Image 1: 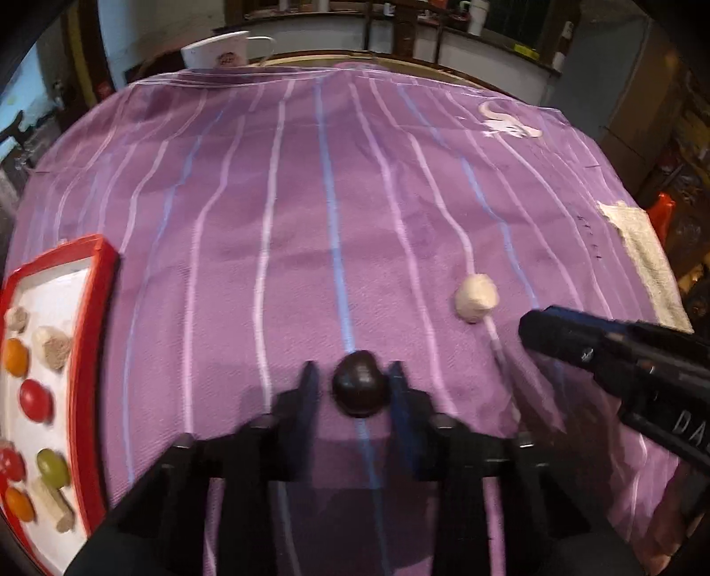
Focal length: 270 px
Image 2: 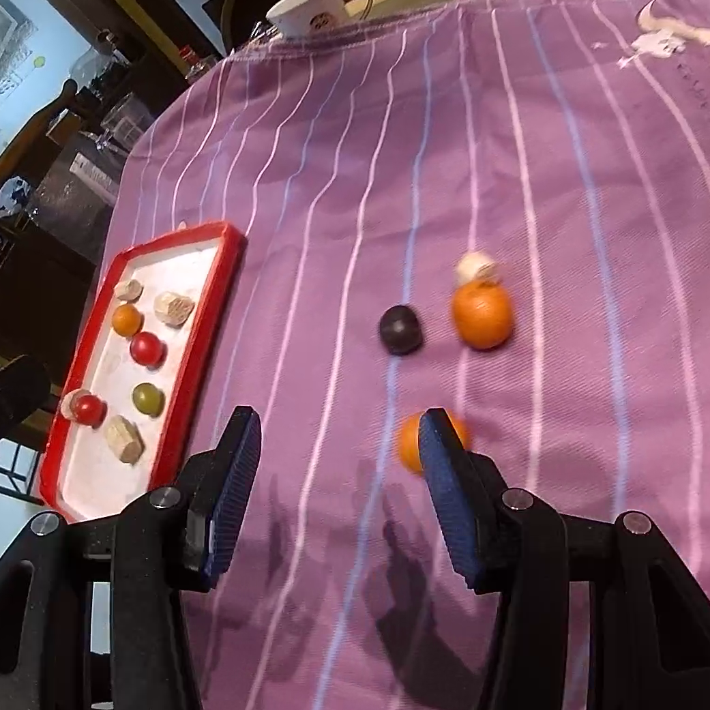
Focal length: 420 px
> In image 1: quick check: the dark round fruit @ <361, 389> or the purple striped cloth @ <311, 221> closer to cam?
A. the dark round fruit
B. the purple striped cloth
A
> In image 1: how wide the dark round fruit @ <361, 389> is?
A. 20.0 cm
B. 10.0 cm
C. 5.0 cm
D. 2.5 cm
D
